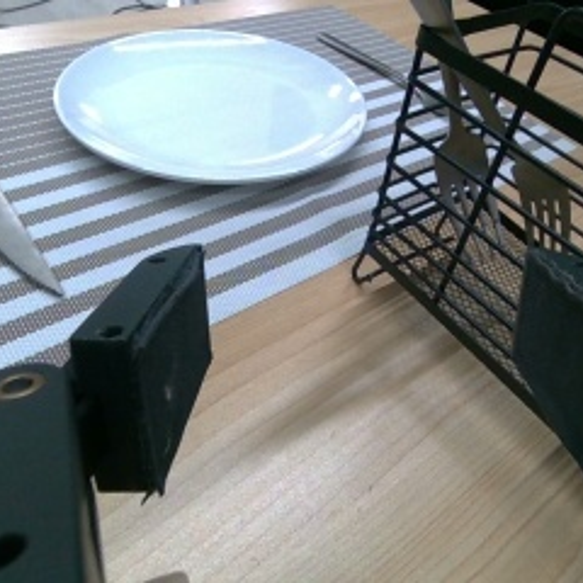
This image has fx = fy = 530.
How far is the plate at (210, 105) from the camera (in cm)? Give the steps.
Real size ≈ 19.7 cm
Edges: (54, 106), (365, 106)
Size in the image = 365 - 54 = 311 px
Distance from the camera = focal length × real size / size in the image = 530 × 19.7 / 311 = 33.6 cm
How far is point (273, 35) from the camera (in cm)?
46.9
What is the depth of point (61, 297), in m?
0.238
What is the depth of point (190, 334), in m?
0.095
